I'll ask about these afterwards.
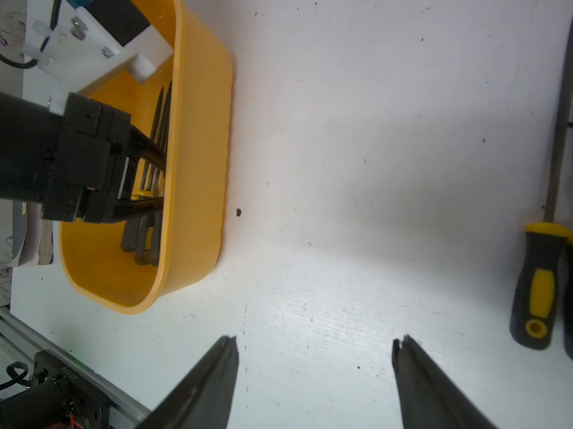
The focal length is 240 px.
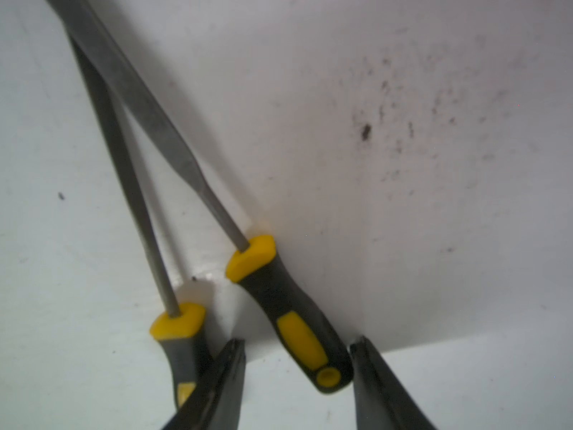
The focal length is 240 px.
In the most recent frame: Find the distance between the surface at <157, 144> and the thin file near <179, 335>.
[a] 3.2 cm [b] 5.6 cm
[b] 5.6 cm
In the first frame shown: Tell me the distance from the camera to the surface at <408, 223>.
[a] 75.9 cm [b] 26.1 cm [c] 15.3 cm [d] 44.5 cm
[c] 15.3 cm
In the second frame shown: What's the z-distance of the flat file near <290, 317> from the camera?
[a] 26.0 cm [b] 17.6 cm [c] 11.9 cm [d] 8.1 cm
[d] 8.1 cm
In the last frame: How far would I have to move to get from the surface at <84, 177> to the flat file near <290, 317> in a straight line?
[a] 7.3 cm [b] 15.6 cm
[a] 7.3 cm
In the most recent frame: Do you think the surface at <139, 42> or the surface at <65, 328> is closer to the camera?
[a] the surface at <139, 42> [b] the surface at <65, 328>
[a] the surface at <139, 42>
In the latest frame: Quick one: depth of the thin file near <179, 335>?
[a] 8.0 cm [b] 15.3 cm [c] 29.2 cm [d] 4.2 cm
[a] 8.0 cm
